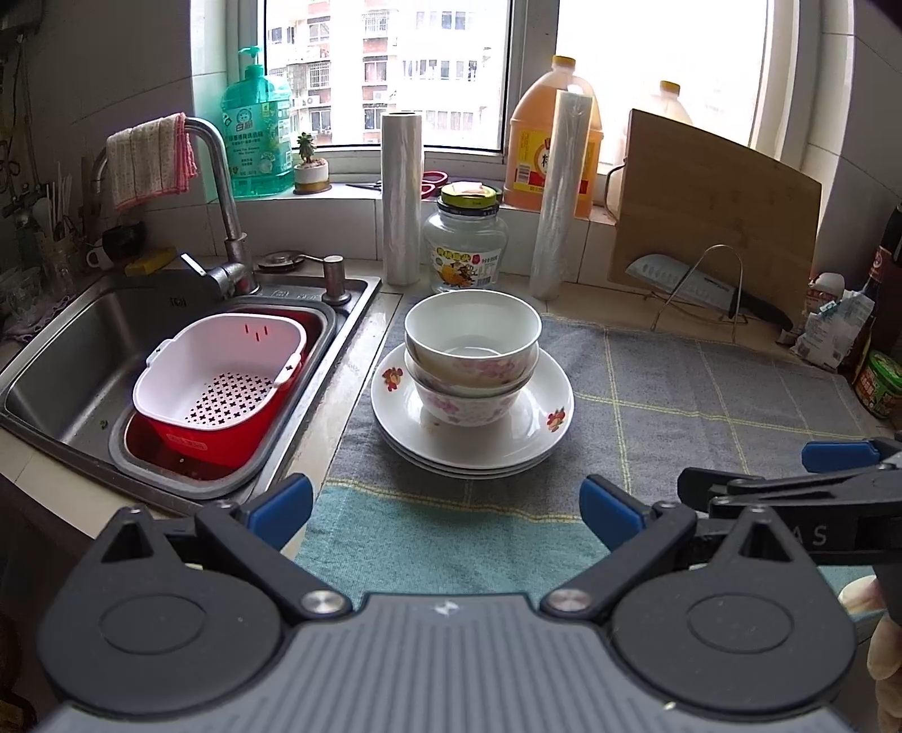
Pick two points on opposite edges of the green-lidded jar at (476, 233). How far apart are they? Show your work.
Real size ≈ 11.2 cm
Edges: (424, 242), (507, 229)
Apparent size = √((507 − 424)² + (242 − 229)²) = 84 px
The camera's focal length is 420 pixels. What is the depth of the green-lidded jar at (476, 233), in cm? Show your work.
Depth = focal length × real size / apparent size = 420 × 11.2 / 84 = 56.0 cm
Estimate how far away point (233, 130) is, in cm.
57.0
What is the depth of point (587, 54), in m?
0.514
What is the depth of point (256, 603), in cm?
5.2
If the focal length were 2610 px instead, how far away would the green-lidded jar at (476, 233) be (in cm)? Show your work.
Depth = focal length × real size / apparent size = 2610 × 11.2 / 84 = 348.0 cm
